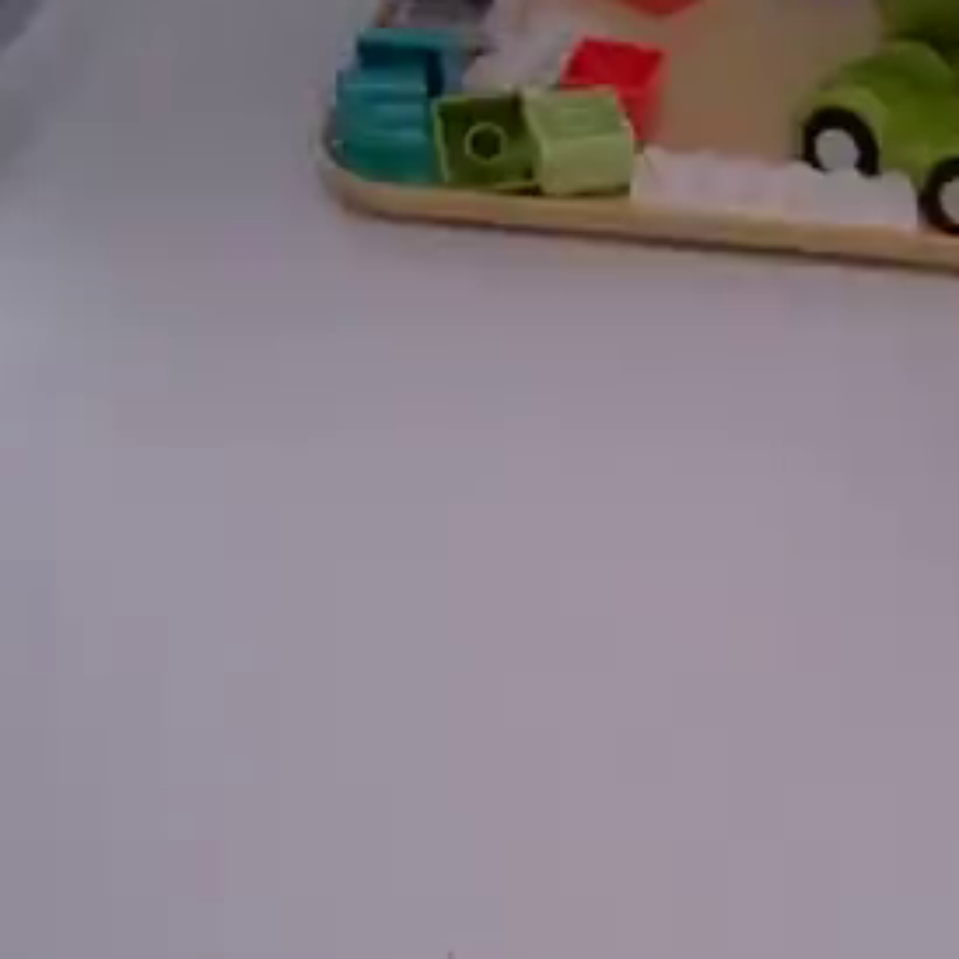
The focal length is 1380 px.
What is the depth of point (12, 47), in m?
0.518
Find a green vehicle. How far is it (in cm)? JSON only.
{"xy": [932, 106], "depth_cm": 47.2}
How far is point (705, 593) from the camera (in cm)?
35.3
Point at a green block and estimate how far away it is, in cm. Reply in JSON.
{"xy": [582, 138], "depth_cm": 45.0}
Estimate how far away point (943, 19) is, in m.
0.502
